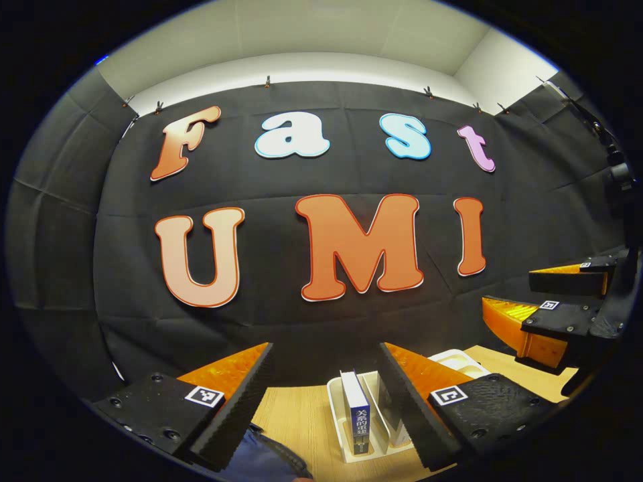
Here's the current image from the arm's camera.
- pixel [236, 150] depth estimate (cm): 59
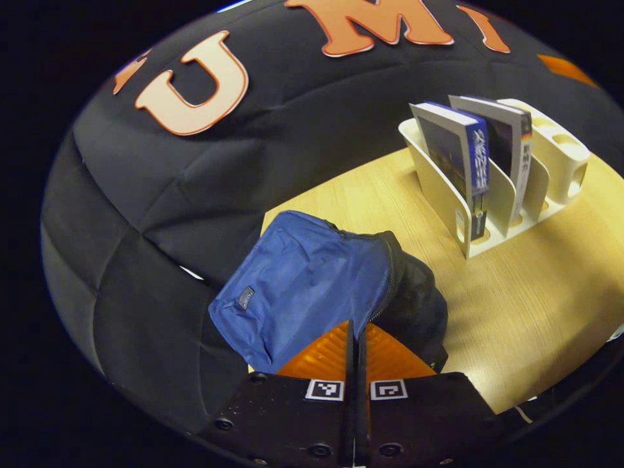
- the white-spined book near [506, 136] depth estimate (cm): 16
